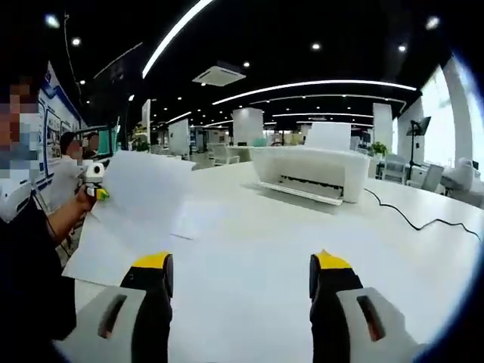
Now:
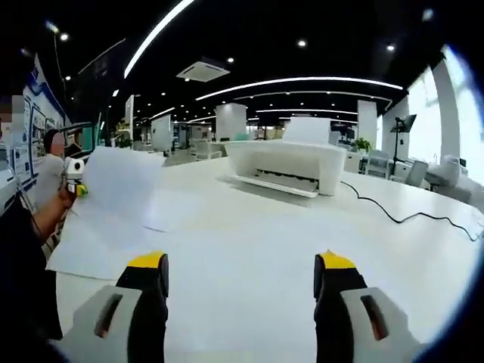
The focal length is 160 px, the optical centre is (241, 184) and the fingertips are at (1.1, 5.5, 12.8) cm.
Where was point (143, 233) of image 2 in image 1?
[168, 239]
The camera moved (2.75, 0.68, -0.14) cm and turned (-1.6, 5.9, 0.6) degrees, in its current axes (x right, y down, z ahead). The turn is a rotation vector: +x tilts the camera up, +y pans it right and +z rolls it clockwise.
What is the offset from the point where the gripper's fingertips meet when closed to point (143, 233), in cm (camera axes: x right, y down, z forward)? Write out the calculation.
Same point in image 1: (168, 239)
Lens distortion: too large to triangulate
Depth by eye ≈ 24.9 cm
Right of the camera ≈ -18.4 cm
Down from the camera ≈ 9.3 cm
From the fingertips = (right, down, depth) − fingertips = (-18.4, 9.3, 24.9) − (1.1, 5.5, 12.8) = (-19.5, 3.8, 12.1) cm
Between the fingers? no
